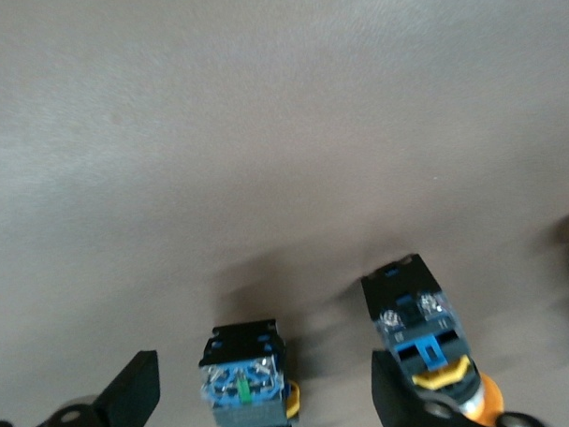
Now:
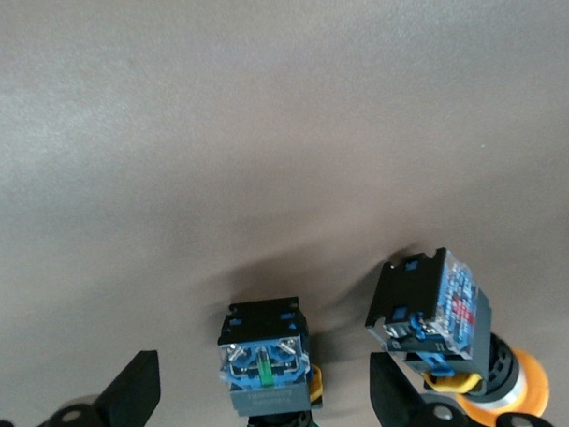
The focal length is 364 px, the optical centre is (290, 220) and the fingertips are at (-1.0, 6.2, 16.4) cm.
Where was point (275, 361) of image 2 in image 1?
[252, 381]
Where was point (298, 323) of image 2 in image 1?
[272, 344]
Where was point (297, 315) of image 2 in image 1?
[272, 336]
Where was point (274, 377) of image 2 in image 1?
[252, 396]
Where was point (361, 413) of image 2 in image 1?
[341, 426]
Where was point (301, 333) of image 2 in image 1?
[275, 354]
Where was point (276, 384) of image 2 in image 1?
[254, 402]
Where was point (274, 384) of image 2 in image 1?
[252, 402]
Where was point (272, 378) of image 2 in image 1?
[250, 396]
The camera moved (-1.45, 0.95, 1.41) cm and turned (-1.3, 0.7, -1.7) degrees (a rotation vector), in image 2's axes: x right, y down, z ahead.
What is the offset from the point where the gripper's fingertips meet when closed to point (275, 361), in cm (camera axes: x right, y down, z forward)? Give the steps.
In image 1: (252, 381)
Lens distortion: small
Without the rotation = (252, 381) rotated by (1.3, -0.7, 1.7) degrees = (243, 370)
Parallax in x = 243 - 275 = -32 px
Pixels from centre = 243 - 290 = -47 px
Depth = (focal length * move right - pixels from centre * move ahead) / parallax = (364 * (-1.45) - (-47) * 1.41) / (-32) = (-527.8 - (-66.27)) / (-32) = -461.53 / (-32) = 14.4 cm
Right of the camera = (x - centre x) * depth / focal length = (275 - 290) * 14.4 / 364 = -0.6 cm
Down from the camera = (y - centre y) * depth / focal length = (361 - 220) * 14.4 / 364 = 5.6 cm
From the fingertips = (right, down, depth) - fingertips = (-0.6, 5.6, 14.4) - (-1.0, 6.2, 16.4) = (0.4, -0.6, -2.0) cm
If I closed now, would that point be between the fingertips? yes
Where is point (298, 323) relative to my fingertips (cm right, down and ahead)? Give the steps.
In image 1: (272, 344)
Lens distortion: small
Without the rotation = (272, 344) rotated by (1.3, -0.7, 1.7) degrees = (264, 334)
Parallax in x = 264 - 298 = -34 px
Pixels from centre = 264 - 290 = -26 px
Depth = (focal length * move right - pixels from centre * move ahead) / parallax = (364 * (-1.45) - (-26) * 1.41) / (-34) = (-527.8 - (-36.66)) / (-34) = -491.14 / (-34) = 14.4 cm
Right of the camera = (x - centre x) * depth / focal length = (298 - 290) * 14.4 / 364 = 0.3 cm
Down from the camera = (y - centre y) * depth / focal length = (323 - 220) * 14.4 / 364 = 4.1 cm
From the fingertips = (right, down, depth) - fingertips = (0.3, 4.1, 14.4) - (-1.0, 6.2, 16.4) = (1.3, -2.1, -2.0) cm
If I closed now, would that point be between the fingertips? no
